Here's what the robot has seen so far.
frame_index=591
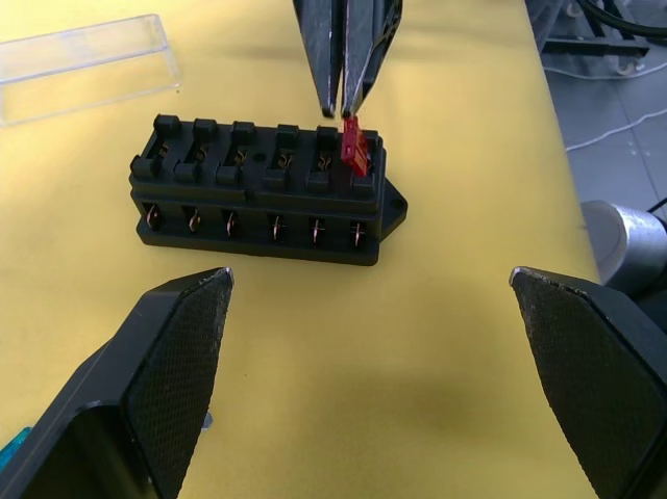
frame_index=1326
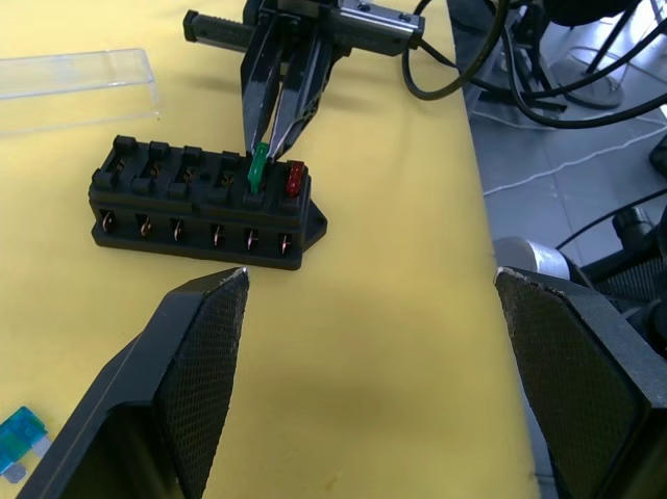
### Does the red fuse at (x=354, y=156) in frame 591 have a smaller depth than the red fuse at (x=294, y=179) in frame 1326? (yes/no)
yes

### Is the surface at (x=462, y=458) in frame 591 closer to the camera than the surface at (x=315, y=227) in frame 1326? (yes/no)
yes

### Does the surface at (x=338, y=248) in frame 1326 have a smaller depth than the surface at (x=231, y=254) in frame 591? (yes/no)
no

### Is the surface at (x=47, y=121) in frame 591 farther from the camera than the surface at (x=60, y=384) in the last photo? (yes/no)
yes

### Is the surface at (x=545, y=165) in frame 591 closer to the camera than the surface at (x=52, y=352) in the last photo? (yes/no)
no

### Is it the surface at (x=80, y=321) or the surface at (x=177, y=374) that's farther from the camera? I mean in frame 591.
the surface at (x=80, y=321)

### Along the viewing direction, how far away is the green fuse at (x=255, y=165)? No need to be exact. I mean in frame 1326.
7 in

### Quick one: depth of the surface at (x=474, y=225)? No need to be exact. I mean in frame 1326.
9 in

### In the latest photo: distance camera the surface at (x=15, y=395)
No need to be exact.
6 in

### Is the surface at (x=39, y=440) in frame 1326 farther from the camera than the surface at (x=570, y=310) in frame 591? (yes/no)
yes

